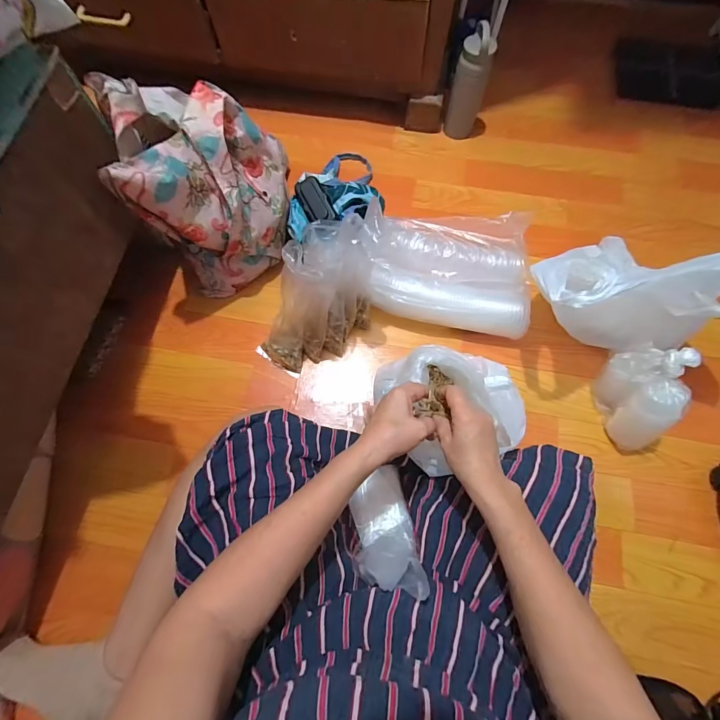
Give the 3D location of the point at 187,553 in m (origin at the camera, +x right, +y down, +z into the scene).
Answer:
(-0.198, 0.223, 0.409)

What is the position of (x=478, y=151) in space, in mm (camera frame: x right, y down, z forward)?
(267, -473, 804)

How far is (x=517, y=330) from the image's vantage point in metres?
0.61

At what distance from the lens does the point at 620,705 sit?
0.28m

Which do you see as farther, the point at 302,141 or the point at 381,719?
the point at 302,141

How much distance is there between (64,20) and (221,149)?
204mm

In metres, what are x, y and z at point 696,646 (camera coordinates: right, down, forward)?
(0.468, 0.397, 0.493)

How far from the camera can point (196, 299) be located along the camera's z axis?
68.2 cm

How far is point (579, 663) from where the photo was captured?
11.65 inches

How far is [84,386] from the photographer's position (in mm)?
586

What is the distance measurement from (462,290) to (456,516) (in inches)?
13.89

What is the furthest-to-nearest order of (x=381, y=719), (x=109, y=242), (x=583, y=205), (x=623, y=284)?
(x=583, y=205)
(x=109, y=242)
(x=623, y=284)
(x=381, y=719)

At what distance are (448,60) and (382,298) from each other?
626 millimetres

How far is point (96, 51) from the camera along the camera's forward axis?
62.2 cm

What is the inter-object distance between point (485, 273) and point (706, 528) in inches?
20.66

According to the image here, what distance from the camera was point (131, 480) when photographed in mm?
581

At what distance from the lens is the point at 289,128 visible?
31.45 inches

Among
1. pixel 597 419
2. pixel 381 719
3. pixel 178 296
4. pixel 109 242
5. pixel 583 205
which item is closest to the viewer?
pixel 381 719

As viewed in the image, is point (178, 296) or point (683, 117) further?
point (683, 117)

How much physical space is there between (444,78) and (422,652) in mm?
1052

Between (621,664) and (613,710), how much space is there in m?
0.03

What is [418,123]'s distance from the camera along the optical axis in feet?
2.59

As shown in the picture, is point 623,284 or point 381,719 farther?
point 623,284
